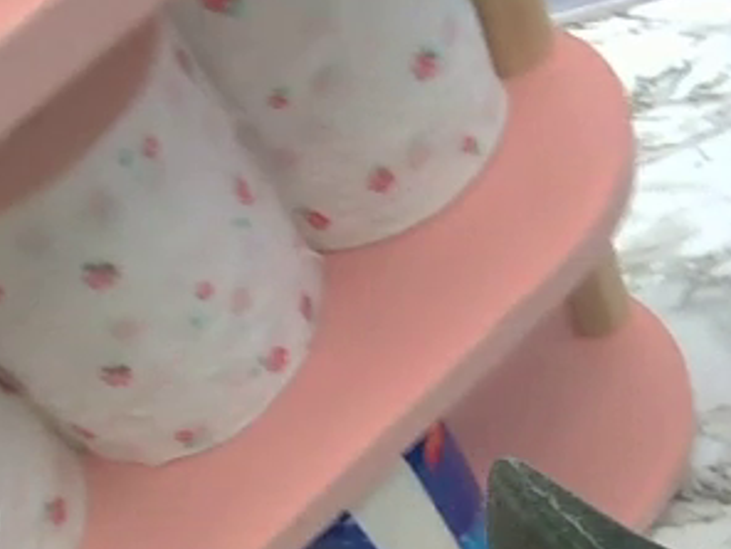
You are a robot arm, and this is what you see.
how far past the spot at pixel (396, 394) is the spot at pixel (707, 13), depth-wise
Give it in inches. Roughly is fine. 14
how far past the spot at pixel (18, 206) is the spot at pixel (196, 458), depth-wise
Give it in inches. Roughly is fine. 3
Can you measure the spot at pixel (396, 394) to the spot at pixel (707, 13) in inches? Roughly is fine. 18
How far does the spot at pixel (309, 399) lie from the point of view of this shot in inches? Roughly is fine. 12
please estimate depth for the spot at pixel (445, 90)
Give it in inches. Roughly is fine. 13
